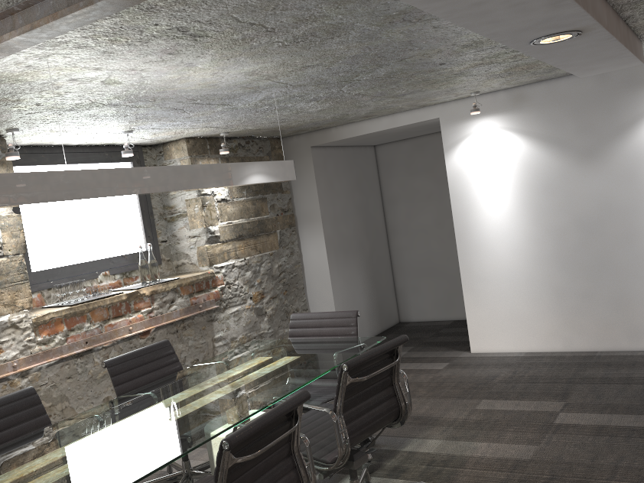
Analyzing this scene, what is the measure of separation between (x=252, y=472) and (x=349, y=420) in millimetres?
697

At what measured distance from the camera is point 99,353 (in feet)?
14.5

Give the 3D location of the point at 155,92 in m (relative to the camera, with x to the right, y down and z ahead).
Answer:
(-0.84, -0.75, 3.43)

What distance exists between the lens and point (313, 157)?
21.1 ft

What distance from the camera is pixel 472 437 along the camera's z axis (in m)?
3.92

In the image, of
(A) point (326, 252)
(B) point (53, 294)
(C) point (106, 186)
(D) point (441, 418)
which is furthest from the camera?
(A) point (326, 252)

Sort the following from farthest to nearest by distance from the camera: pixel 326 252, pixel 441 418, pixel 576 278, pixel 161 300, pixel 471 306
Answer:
pixel 326 252
pixel 471 306
pixel 576 278
pixel 161 300
pixel 441 418

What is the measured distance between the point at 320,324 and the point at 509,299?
7.43 feet

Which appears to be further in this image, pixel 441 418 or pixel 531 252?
pixel 531 252

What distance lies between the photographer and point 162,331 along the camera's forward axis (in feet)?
16.1

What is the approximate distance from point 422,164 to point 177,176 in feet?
15.3

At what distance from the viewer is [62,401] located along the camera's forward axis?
163 inches

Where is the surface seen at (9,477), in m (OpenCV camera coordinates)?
(-1.08, 0.81, 2.31)

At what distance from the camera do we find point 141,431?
103 inches

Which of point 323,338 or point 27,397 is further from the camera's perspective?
point 323,338

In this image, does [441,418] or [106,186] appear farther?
[441,418]

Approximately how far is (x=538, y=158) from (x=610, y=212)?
681 millimetres

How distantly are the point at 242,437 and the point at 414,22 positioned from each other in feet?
5.89

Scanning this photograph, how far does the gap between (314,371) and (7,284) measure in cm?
199

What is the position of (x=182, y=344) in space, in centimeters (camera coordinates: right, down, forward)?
(-106, 78, 510)

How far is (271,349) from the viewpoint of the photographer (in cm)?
378

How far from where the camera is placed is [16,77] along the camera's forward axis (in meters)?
2.70

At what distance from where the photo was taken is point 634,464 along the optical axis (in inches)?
129
